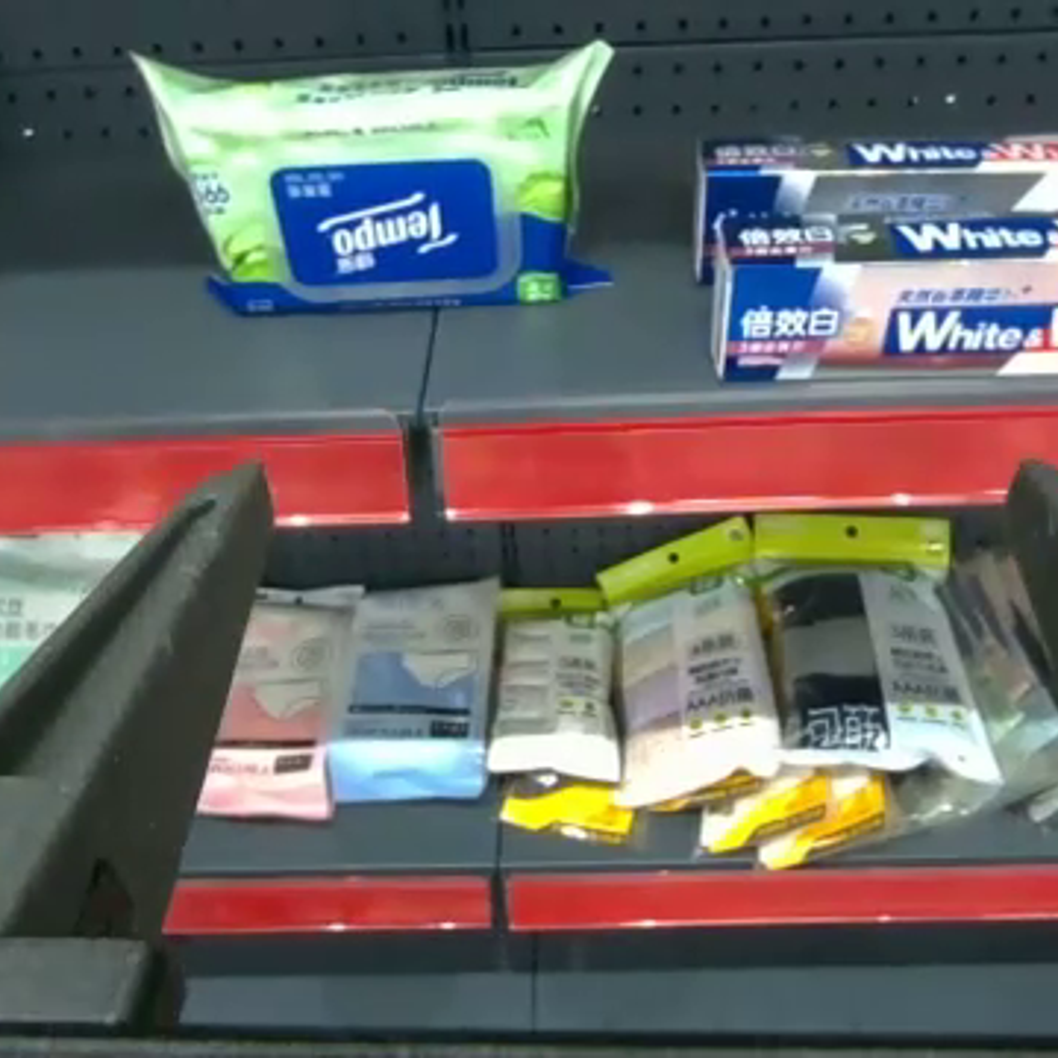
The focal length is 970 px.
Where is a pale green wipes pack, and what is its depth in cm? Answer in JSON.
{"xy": [380, 171], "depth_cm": 40.2}
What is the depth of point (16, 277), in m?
0.494
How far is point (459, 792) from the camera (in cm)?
71.7
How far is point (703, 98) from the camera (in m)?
0.588
